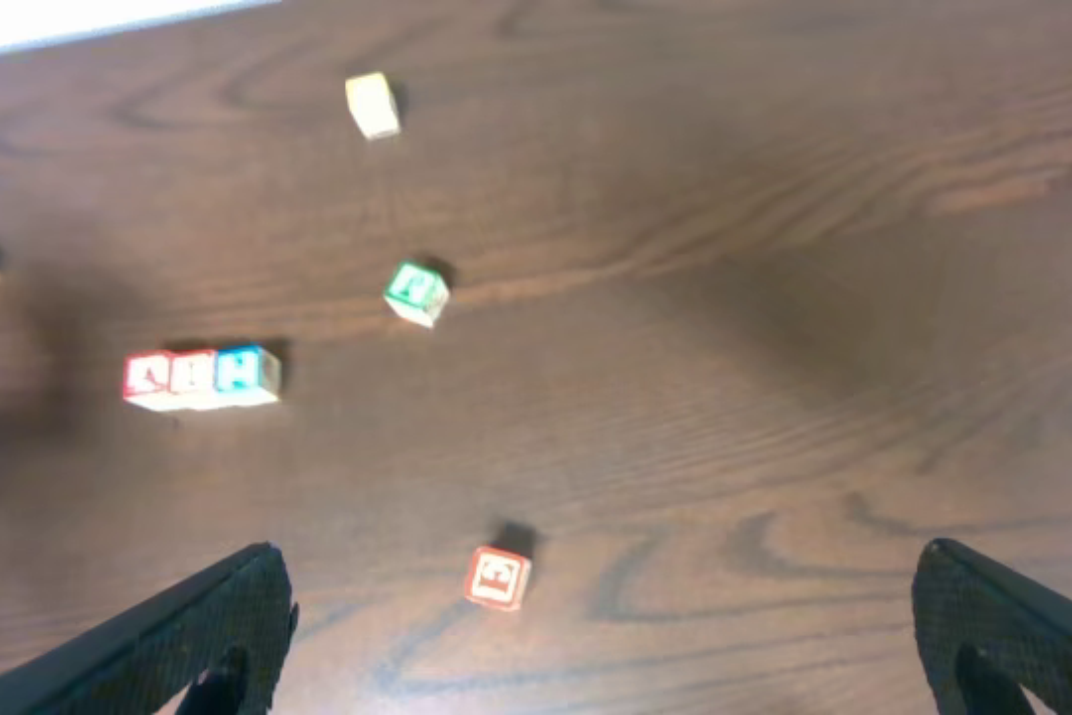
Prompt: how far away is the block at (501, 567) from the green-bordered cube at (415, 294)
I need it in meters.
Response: Just about 0.187 meters.

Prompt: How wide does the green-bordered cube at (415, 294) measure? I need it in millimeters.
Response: About 39 millimeters.

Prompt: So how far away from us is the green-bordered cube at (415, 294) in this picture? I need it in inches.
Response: 17.2 inches.

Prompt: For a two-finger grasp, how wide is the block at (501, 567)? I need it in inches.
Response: Approximately 1.3 inches.

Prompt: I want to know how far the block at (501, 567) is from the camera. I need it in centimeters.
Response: About 37.8 centimeters.

